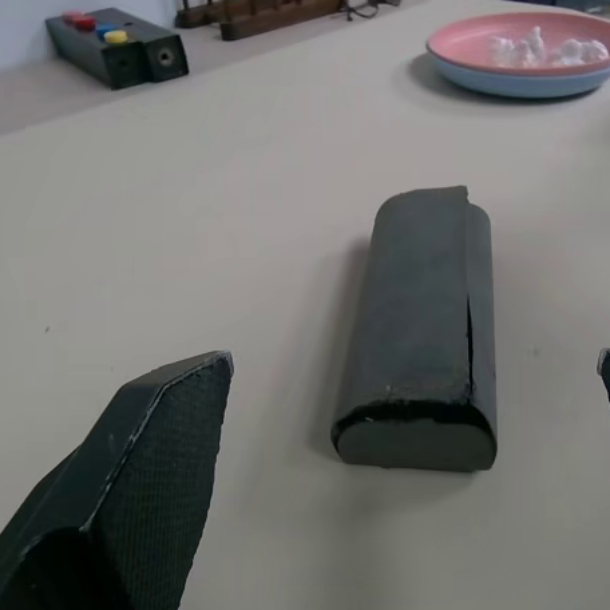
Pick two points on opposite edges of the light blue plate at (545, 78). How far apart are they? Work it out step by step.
True size ≈ 14.4 cm
Edge pixels: (444, 75), (605, 80)
Size in pixels = √((605 − 444)² + (80 − 75)²) = 161 px
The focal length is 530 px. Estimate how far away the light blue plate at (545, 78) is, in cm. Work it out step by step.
Distance = focal length × true size / size in pixels = 530 × 14.4 / 161 = 47.4 cm
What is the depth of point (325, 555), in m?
0.172
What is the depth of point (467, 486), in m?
0.191
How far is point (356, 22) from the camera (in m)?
0.725
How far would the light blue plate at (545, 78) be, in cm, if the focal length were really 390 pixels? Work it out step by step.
Distance = focal length × true size / size in pixels = 390 × 14.4 / 161 = 34.9 cm
